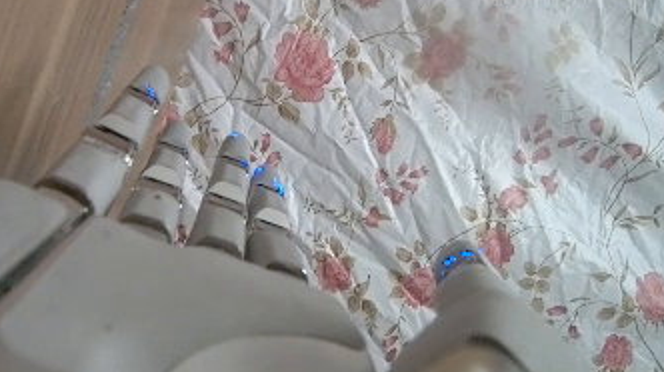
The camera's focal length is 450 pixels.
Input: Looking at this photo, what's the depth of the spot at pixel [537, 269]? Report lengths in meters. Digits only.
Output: 0.638
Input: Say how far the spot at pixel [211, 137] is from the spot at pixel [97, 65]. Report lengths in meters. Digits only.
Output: 0.294
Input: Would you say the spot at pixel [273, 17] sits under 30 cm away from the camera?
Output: no
